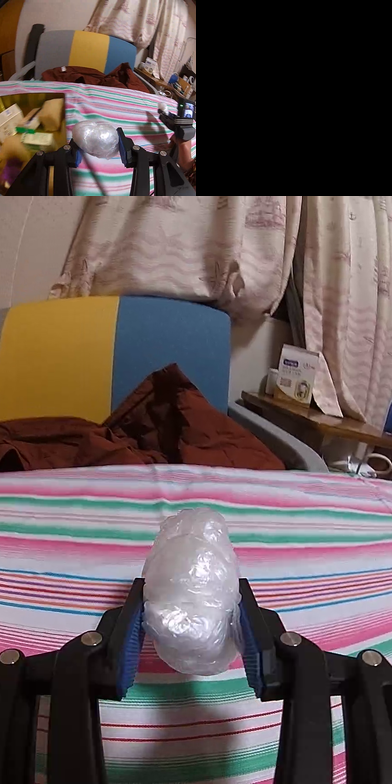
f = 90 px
Question: Is the striped bed cover @ (116, 105) further away from the camera than the gold tin box @ (31, 96)?
Answer: yes

Question: Depth reading at the spot at pixel (84, 44)?
Answer: 82.2 cm

Question: how far away is the spot at pixel (174, 150) from the camera in this shot
Answer: 17.9 cm

Question: Distance of the spot at pixel (34, 123) from the lens?
Answer: 16.9 cm

